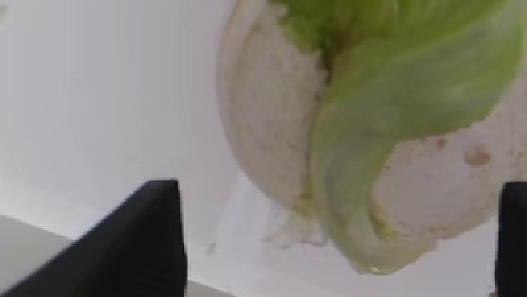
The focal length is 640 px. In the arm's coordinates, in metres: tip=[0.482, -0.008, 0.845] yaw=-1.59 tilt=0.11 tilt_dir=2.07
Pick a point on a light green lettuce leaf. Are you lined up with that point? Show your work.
Light green lettuce leaf: at (406, 66)
Spot straight below the gripper: (357, 114)
Offset right in the image ≈ 0.011 m
Offset up in the image ≈ 0.014 m
Image right, in the arm's axes = (cos(yaw), sin(yaw)) = (cos(-1.59), sin(-1.59)) = (-0.019, -1.000)
Image up, in the arm's axes = (-sin(yaw), cos(yaw)) = (1.000, -0.019)
Move = offset right · image right + offset up · image up = 0.011 · (-0.019, -1.000) + 0.014 · (1.000, -0.019) = (0.014, -0.011) m
Goal = tip + move = (0.482, -0.008) + (0.014, -0.011) = (0.496, -0.019) m
Length of the move = √(0.014² + (-0.011)²) = 0.018 m
Lined up (within 0.02 m)? 0.018 < 0.02, so yes
